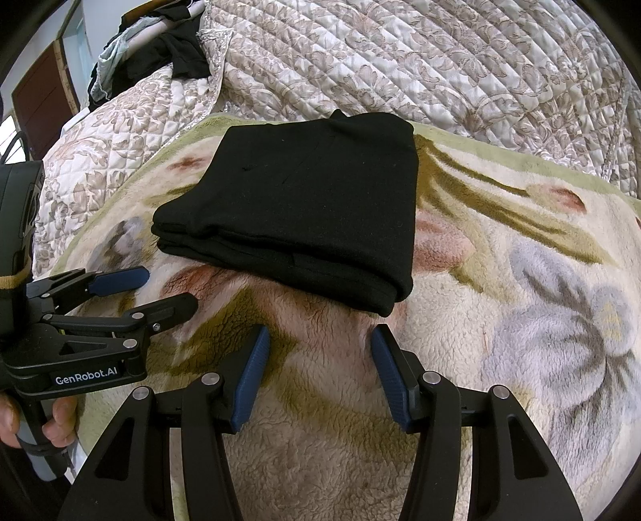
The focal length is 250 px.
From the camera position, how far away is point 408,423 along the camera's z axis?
6.1 centimetres

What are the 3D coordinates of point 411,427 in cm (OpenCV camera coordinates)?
(2.9, 4.9, 6.1)

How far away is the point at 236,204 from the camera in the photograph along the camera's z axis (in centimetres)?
15.8

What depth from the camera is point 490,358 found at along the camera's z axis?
0.319 ft

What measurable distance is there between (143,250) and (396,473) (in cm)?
25.8

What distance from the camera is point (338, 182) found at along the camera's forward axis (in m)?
0.15

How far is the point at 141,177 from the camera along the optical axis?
282mm

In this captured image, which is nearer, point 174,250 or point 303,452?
point 303,452

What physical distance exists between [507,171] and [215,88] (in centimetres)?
52.6

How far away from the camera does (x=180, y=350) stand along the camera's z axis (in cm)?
12.2

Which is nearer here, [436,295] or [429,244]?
[436,295]

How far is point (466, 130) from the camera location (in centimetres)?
28.3

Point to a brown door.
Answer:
[40, 100]

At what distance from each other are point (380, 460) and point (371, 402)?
28mm

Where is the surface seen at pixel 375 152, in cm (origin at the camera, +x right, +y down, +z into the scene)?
(4.5, -9.1, 17.6)

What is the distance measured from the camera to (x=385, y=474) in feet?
0.24

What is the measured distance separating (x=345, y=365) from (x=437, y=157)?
0.23 meters

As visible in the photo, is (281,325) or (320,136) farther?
(320,136)
